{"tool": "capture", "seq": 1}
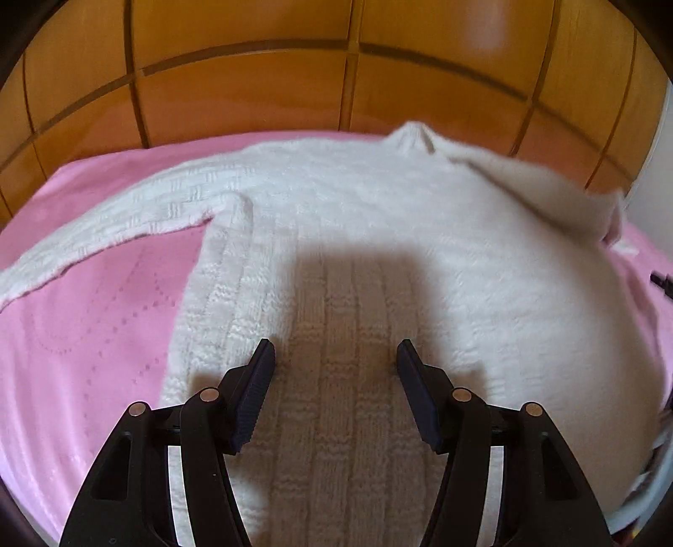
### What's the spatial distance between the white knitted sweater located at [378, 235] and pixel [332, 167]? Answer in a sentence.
The distance separating the white knitted sweater located at [378, 235] and pixel [332, 167] is roughly 11.3 centimetres.

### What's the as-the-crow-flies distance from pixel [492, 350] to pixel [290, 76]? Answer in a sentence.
Pixel [290, 76] lies at a distance from pixel [492, 350] of about 45.8 centimetres.

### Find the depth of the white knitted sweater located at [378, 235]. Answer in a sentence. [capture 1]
From where the picture was taken, the white knitted sweater located at [378, 235] is about 19.9 centimetres away.

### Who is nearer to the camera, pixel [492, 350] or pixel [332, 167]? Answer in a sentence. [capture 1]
Comparing pixel [492, 350] with pixel [332, 167], the nearer to the camera is pixel [492, 350].

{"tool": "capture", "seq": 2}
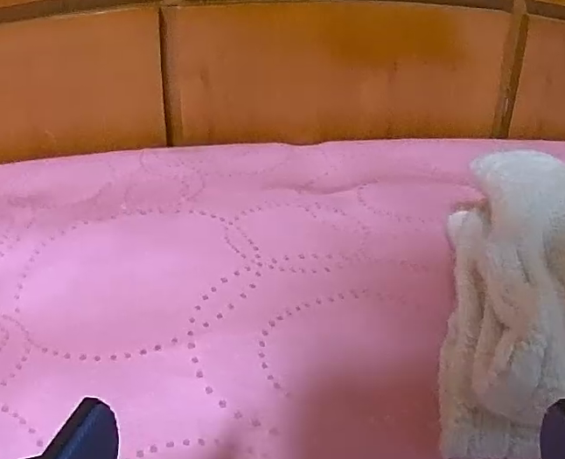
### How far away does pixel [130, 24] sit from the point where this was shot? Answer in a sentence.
In camera coordinates, pixel [130, 24] has a depth of 47.6 centimetres.

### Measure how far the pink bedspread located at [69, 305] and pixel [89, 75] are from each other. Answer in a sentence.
A string stretched from the pink bedspread located at [69, 305] to pixel [89, 75] would measure 27.2 centimetres.

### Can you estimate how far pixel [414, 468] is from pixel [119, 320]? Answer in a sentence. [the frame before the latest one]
distance from pixel [119, 320] to pixel [414, 468] is roughly 20.0 centimetres

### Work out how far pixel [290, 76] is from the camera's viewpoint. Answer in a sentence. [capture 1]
The scene depth at pixel [290, 76] is 32.4 centimetres.

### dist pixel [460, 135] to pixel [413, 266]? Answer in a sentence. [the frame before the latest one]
Pixel [460, 135] and pixel [413, 266] sit about 40.7 centimetres from each other.

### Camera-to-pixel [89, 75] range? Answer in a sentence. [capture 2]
The scene depth at pixel [89, 75] is 49.6 centimetres.

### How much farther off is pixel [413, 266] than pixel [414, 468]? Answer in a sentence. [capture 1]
The range offset of pixel [413, 266] beyond pixel [414, 468] is 8.5 centimetres.

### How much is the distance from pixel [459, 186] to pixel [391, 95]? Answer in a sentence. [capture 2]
A string stretched from pixel [459, 186] to pixel [391, 95] would measure 14.1 centimetres.

